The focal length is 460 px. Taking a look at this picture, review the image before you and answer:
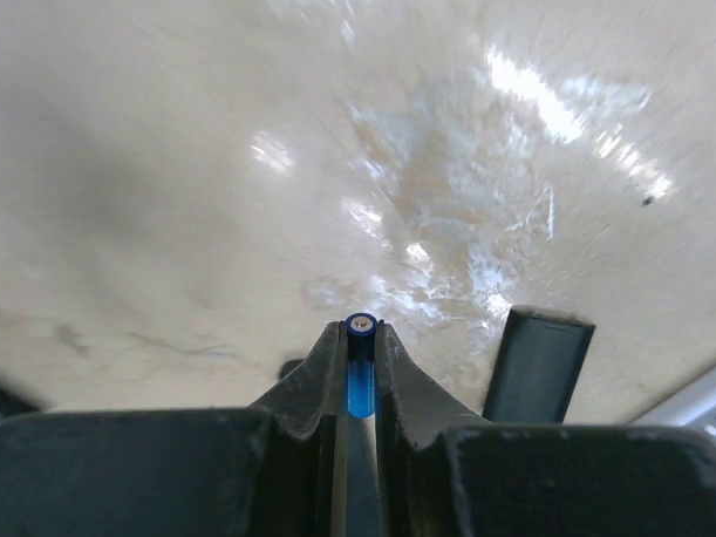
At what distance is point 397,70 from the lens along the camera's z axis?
0.186 meters

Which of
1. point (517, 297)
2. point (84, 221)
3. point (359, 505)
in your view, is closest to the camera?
point (517, 297)

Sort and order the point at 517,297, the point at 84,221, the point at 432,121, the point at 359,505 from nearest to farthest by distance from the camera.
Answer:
the point at 432,121 < the point at 517,297 < the point at 84,221 < the point at 359,505

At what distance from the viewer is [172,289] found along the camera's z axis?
0.244m

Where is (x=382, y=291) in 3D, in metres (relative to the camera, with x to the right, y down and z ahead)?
(0.012, 0.011, 0.223)

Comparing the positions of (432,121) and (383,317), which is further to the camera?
(383,317)

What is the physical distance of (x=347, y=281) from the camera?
224 millimetres

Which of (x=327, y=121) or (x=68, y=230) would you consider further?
(x=68, y=230)

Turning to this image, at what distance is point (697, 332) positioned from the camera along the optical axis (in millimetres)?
203

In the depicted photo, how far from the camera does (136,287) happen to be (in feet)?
0.812

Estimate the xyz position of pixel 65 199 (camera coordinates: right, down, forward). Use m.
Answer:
(-0.149, -0.035, 0.235)

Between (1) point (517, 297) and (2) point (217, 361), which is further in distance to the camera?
(2) point (217, 361)

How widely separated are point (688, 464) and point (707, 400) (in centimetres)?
21.9

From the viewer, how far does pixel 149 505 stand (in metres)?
0.030

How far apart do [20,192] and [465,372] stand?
0.245 m

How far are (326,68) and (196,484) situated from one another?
18.7cm

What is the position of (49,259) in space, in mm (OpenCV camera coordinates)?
(-167, -5, 250)

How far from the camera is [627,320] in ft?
0.679

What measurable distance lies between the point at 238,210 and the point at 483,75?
123 mm

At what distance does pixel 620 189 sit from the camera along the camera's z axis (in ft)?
0.615

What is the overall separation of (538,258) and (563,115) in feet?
0.199

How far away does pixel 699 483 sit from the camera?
3.0cm

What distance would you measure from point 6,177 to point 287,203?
149 millimetres
